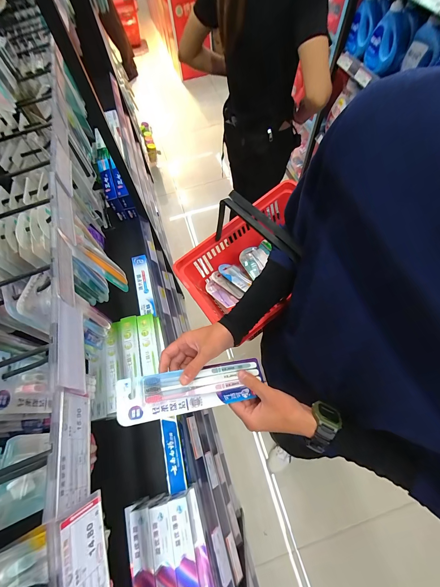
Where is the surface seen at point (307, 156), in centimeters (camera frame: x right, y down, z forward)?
(59.9, -93.7, 166.7)

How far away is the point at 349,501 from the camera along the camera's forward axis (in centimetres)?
120.6

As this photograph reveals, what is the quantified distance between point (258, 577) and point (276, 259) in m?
1.40

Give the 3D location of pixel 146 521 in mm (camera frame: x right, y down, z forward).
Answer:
(-145, 450, 482)

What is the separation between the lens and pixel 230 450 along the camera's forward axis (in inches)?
51.10

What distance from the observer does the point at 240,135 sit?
0.97m

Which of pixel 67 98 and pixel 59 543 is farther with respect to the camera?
pixel 67 98

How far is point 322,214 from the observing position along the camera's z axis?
0.29 m

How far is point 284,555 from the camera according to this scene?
1.09 m

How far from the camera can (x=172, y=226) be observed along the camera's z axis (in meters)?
2.01

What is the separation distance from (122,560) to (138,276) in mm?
690

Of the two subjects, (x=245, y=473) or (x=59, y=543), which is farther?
(x=245, y=473)

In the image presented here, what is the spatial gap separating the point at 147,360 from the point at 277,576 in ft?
4.07

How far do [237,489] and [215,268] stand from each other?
1155 mm

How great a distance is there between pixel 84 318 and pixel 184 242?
178.2cm

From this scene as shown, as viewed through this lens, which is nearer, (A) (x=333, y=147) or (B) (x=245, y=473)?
(A) (x=333, y=147)

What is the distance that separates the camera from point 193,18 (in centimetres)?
78.8

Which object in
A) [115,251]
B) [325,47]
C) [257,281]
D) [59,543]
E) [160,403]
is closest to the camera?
[59,543]

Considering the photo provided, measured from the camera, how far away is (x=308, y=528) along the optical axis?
1134 millimetres

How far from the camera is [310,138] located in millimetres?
1542

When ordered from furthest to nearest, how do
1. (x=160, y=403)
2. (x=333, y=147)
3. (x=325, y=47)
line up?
1. (x=325, y=47)
2. (x=160, y=403)
3. (x=333, y=147)

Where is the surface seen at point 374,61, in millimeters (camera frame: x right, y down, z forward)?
(660, -990, 1042)

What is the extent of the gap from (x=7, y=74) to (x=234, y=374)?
2.057ft
